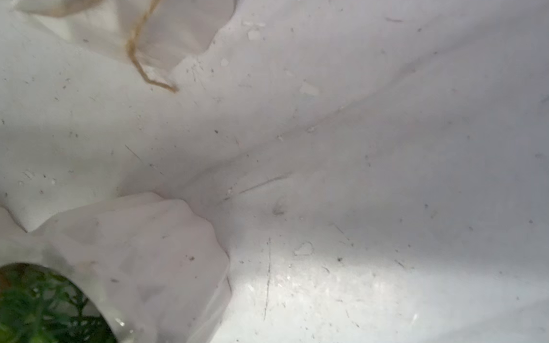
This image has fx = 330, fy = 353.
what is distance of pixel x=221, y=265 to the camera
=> Estimated at 160 millimetres.
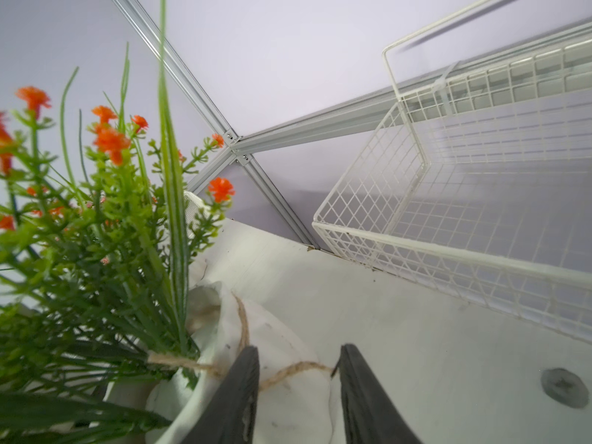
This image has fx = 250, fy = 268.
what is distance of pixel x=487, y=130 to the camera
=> Estimated at 226 millimetres.
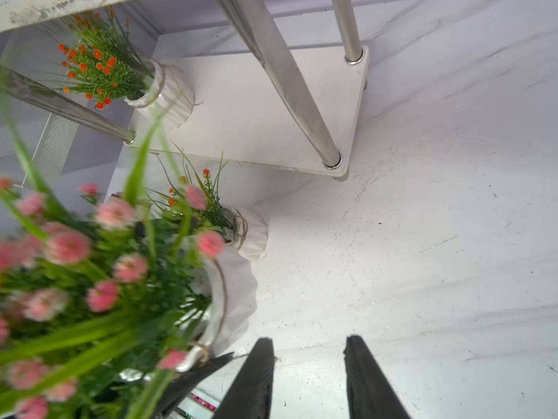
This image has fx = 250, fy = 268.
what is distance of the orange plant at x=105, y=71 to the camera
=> Estimated at 378 millimetres.
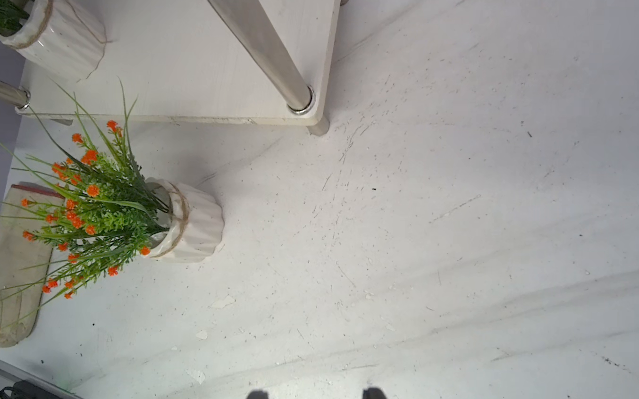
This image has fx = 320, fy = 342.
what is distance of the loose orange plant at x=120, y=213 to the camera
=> Estimated at 273 millimetres.
